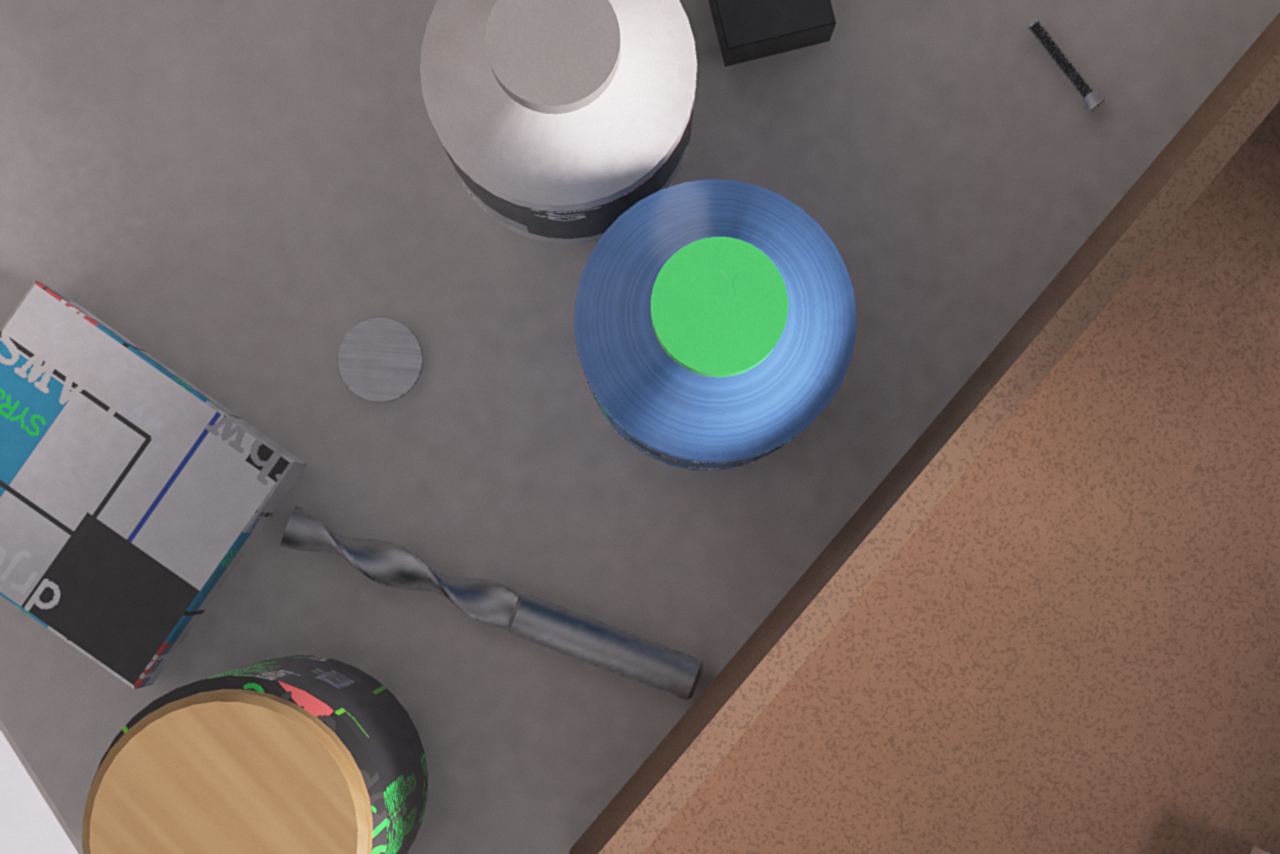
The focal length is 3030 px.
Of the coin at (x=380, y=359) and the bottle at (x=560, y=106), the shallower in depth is the bottle.
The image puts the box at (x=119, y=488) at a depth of 77.1 cm.
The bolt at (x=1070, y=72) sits 80.0 cm from the camera.
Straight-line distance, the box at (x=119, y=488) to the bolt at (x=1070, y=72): 27.1 cm.
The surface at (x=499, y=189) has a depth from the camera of 71.0 cm.
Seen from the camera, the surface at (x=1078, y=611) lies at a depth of 79.6 cm.
